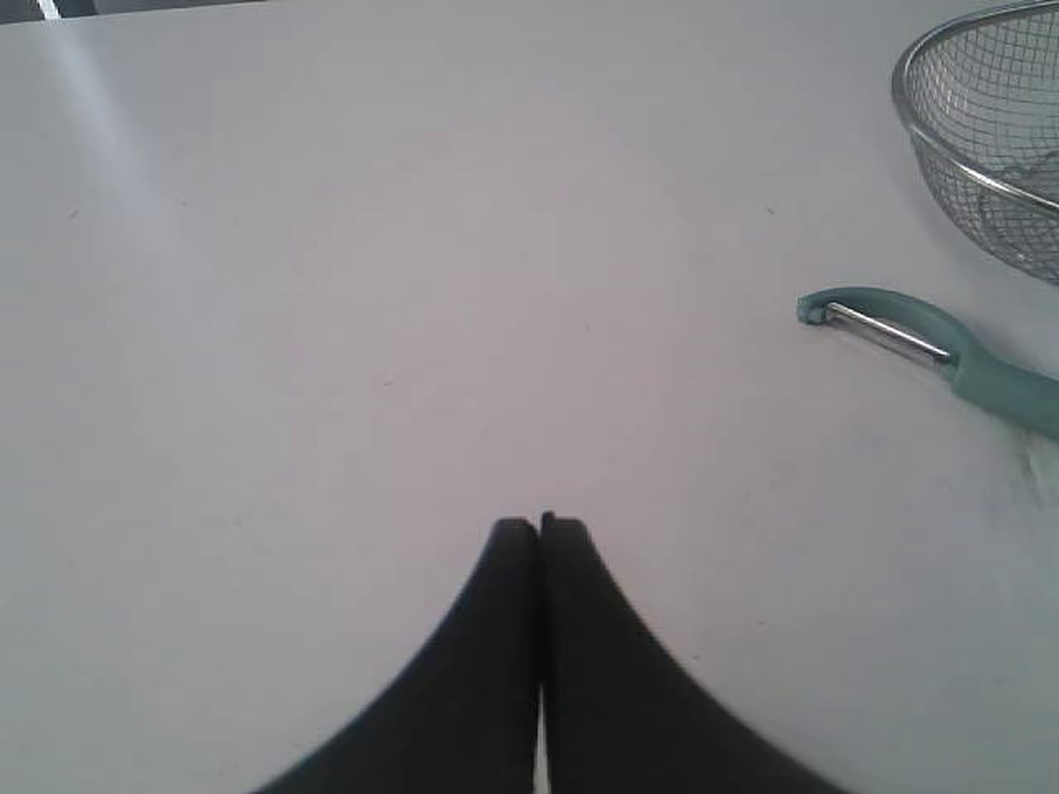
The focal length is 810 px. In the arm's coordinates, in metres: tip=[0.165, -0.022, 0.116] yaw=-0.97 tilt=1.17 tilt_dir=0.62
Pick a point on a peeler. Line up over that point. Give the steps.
Peeler: pixel (943, 353)
Where the gripper would land: below the picture
Gap right in the picture ≈ 0.155 m
Gap up in the picture ≈ 0.168 m
Picture right, in the arm's axes = (cos(yaw), sin(yaw)) = (cos(-0.97), sin(-0.97)) = (0.565, -0.825)
Picture up, in the arm's axes = (-sin(yaw), cos(yaw)) = (0.825, 0.565)
Move = gap right * picture right + gap up * picture up = 0.155 * (0.565, -0.825) + 0.168 * (0.825, 0.565) = (0.226, -0.033) m
New position = tip + move = (0.165, -0.022) + (0.226, -0.033) = (0.391, -0.055) m
Distance to move = sqrt(0.226^2 + (-0.033)^2) = 0.228 m
Lined up to begin with (within 0.02 m)? 0.228 >= 0.02, so no
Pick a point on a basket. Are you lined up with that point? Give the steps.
Basket: pixel (957, 153)
Where the gripper would land: below the picture
Gap right in the picture ≈ 0.159 m
Gap up in the picture ≈ 0.217 m
Picture right, in the arm's axes = (cos(yaw), sin(yaw)) = (cos(-0.97), sin(-0.97)) = (0.565, -0.825)
Picture up, in the arm's axes = (-sin(yaw), cos(yaw)) = (0.825, 0.565)
Move = gap right * picture right + gap up * picture up = 0.159 * (0.565, -0.825) + 0.217 * (0.825, 0.565) = (0.269, -0.009) m
New position = tip + move = (0.165, -0.022) + (0.269, -0.009) = (0.434, -0.031) m
Distance to move = sqrt(0.269^2 + (-0.009)^2) = 0.269 m
Lined up (within 0.02 m)? 0.269 >= 0.02, so no
